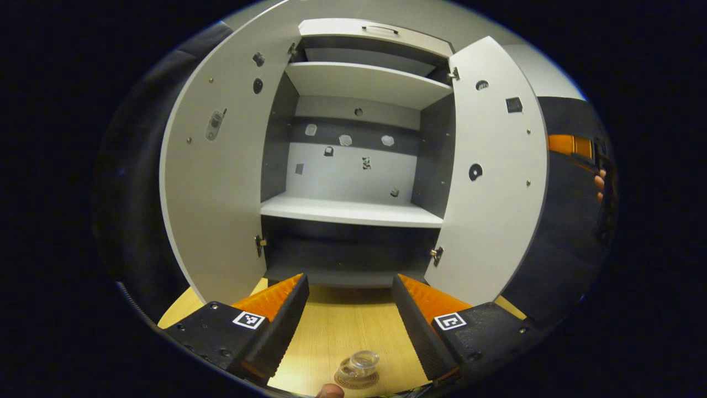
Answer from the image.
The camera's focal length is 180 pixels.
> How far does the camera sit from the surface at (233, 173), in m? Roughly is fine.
0.24
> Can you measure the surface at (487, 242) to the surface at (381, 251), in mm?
372
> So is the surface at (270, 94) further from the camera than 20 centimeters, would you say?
yes
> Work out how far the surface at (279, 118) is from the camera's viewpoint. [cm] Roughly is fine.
41
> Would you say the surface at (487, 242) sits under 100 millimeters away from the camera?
no
